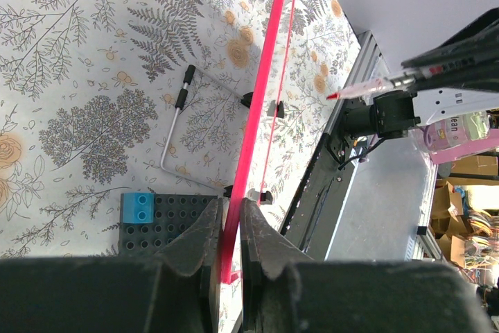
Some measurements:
Turn the image a quarter turn anticlockwise: which of the blue block at (138, 200) or the black grip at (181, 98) is then nearer the right-hand edge? Format: JSON
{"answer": "the blue block"}
Which side of the gripper, from the camera's view, would a correct description put the blue block at (138, 200) on, right or left? Format: JSON
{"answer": "left"}
